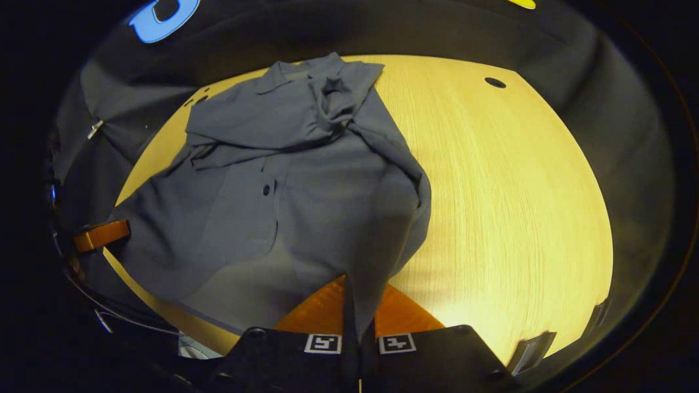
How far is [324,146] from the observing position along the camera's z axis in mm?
276

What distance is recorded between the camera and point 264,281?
0.191 meters

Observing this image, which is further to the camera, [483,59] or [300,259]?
[483,59]

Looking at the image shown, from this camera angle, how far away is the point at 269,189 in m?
0.247

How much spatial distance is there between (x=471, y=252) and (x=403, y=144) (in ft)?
0.561

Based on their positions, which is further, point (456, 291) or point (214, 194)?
point (214, 194)

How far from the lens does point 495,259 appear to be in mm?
174

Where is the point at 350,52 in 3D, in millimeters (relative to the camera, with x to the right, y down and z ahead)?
(1, -436, 440)

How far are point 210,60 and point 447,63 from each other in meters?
0.707

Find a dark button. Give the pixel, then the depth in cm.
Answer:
(265, 189), 24.7 cm

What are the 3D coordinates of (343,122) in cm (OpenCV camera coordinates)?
(-0.9, -11.8, 28.0)

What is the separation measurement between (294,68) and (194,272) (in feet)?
1.799

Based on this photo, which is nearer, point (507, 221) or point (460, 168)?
point (507, 221)

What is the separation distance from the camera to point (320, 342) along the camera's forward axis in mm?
66

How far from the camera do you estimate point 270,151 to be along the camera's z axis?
27.4cm

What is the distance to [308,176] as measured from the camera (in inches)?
10.00

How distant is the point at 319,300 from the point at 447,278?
0.132 meters

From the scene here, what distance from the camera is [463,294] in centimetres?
16.4
